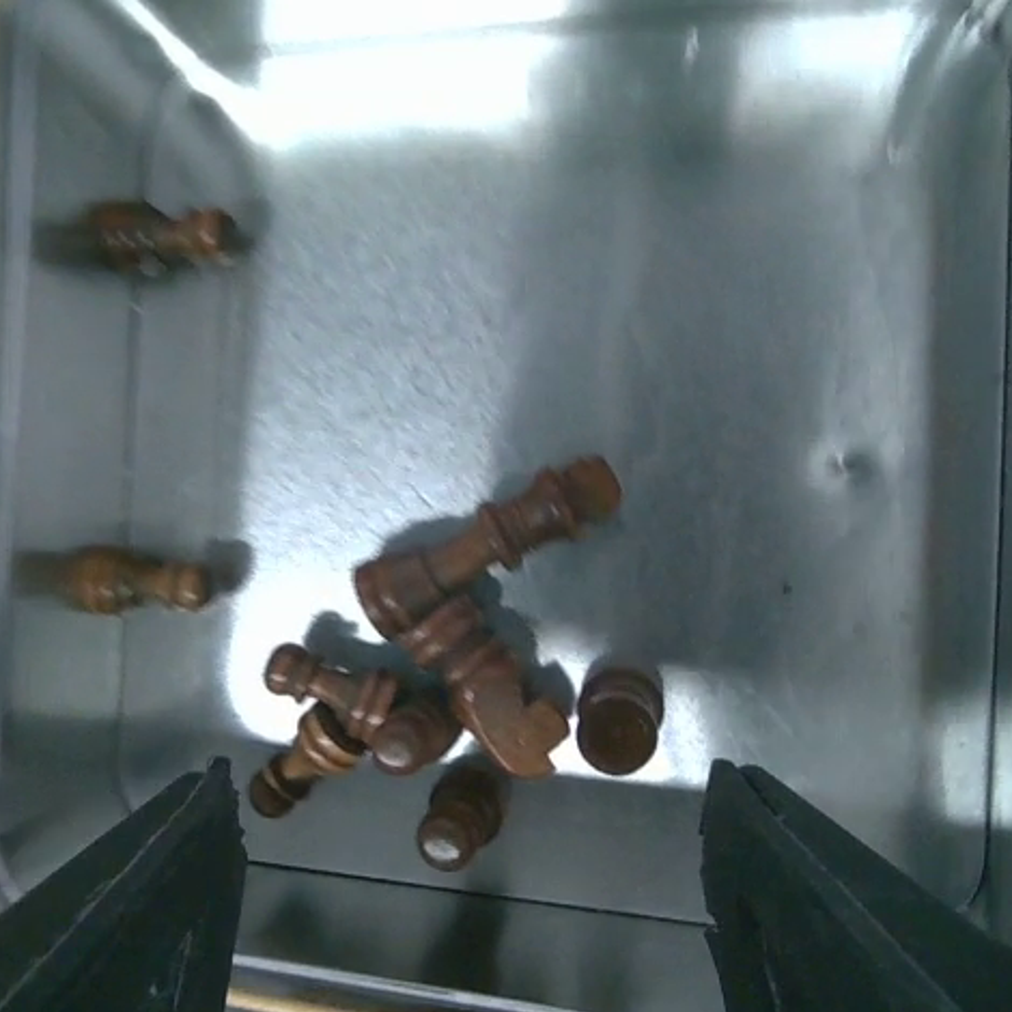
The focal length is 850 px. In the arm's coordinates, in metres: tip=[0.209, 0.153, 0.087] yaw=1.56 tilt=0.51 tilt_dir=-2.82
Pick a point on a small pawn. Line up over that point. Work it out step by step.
Small pawn: pixel (324, 752)
Where the gripper would land: (535, 701)
Gap right in the image ≈ -0.042 m
Gap up in the image ≈ -0.010 m
Image right, in the arm's axes = (cos(yaw), sin(yaw)) = (cos(1.56), sin(1.56)) = (0.011, 1.000)
Image up, in the arm's axes = (-sin(yaw), cos(yaw)) = (-1.000, 0.011)
Move = gap right * image right + gap up * image up = -0.042 * (0.011, 1.000) + (-0.010) * (-1.000, 0.011) = (0.010, -0.042) m
Goal = tip + move = (0.209, 0.153) + (0.010, -0.042) = (0.219, 0.111) m
Distance to move = sqrt(0.010^2 + (-0.042)^2) = 0.043 m
Lined up to begin with (within 0.02 m)? 0.043 >= 0.02, so no
